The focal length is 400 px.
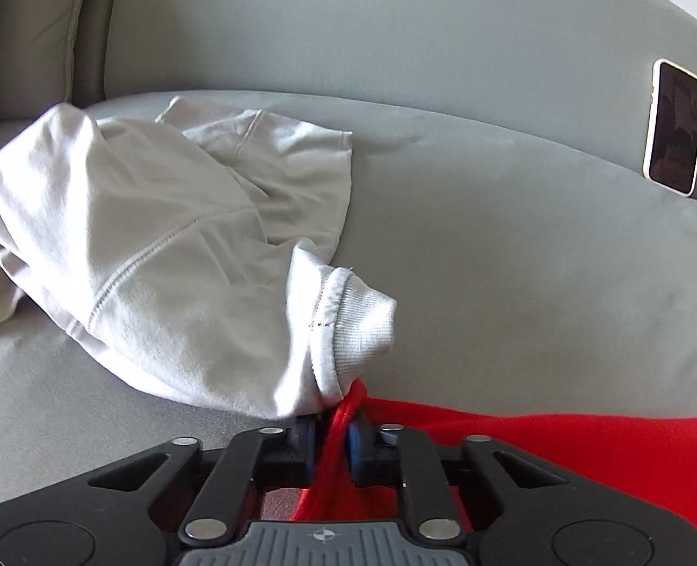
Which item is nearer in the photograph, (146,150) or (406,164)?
(146,150)

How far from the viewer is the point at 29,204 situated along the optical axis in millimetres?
152

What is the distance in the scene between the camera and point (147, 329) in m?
0.135

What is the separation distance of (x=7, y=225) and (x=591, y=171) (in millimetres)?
467

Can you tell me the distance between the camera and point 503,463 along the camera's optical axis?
0.084 meters

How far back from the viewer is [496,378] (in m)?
0.181

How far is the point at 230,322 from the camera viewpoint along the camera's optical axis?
14.3cm

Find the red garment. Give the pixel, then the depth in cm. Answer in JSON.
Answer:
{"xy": [589, 455], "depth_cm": 13.7}

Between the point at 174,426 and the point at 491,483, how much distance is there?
5.01 inches

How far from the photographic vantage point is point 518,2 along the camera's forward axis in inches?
13.54

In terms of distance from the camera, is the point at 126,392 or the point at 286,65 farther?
the point at 286,65

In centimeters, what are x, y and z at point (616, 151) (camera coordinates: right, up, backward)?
(32.1, 16.4, -38.0)

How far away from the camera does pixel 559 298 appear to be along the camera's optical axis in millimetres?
220

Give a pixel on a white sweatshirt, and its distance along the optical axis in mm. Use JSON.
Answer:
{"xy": [149, 261], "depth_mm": 148}

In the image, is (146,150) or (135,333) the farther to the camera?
(146,150)

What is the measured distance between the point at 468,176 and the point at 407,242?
0.333 ft

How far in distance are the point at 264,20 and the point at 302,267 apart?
16.57 inches

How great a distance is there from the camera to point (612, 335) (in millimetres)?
203

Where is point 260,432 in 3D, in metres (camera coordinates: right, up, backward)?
(-0.022, -0.038, -0.096)

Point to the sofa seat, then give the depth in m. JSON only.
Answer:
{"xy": [508, 261], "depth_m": 0.238}

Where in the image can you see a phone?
(673,125)
